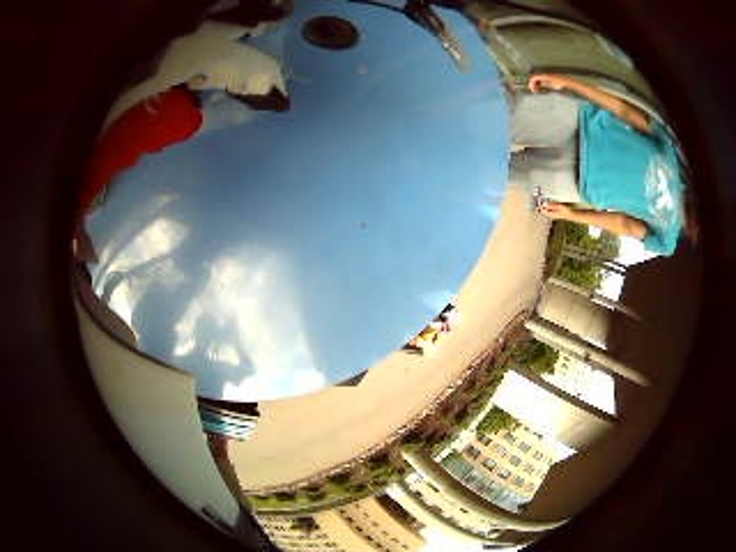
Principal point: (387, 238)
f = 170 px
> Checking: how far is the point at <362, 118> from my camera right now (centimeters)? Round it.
16
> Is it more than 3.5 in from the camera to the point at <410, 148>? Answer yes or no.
yes
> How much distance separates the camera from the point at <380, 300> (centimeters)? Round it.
26
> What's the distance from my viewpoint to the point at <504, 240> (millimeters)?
2305
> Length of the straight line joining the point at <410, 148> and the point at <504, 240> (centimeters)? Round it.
279
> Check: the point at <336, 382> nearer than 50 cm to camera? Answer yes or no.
yes
